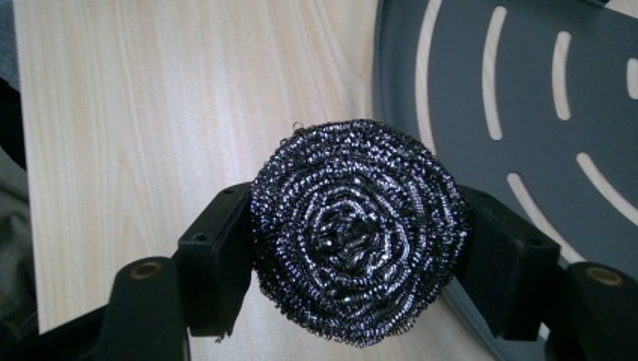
Roughly how far is the surface at column 581, row 161 from the surface at column 510, row 78 in the actual scene?
2.5 inches

Range to the surface at column 88, row 57?
9.2 inches

Quick one: depth of the surface at column 581, row 161?
7.3 inches

closer to camera: the surface at column 221, row 304 or the surface at column 417, row 134?
the surface at column 221, row 304

At what distance from the camera does the surface at column 187, row 125 appear?
8.6 inches

